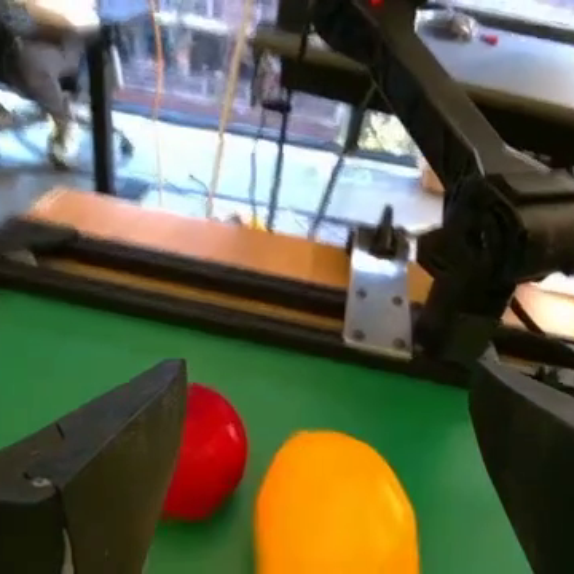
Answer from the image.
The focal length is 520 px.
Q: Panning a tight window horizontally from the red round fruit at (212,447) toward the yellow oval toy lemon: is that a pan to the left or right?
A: Right.
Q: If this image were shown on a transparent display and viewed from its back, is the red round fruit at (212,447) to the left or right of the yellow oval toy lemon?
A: Right.
